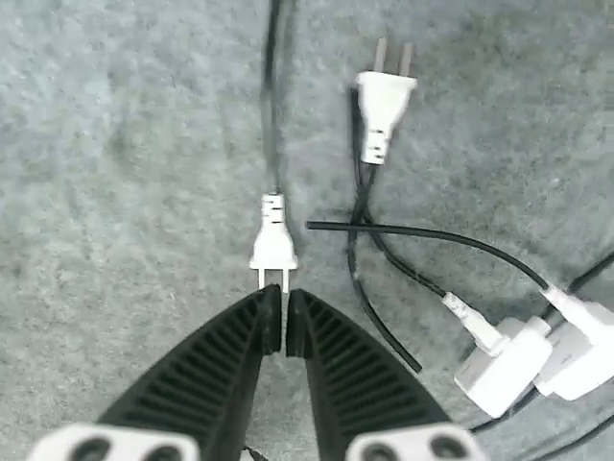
In this image, the depth of the plug seen at 274,241 is roughly 8.9 inches.
Looking at pixel 543,91 and pixel 183,386, the camera sits closer to pixel 183,386.
For pixel 104,394 versus pixel 455,64, the deeper object is pixel 104,394.
Measured point to point, pixel 141,245 and the plug seen at 274,241 are 2.9 inches apart.
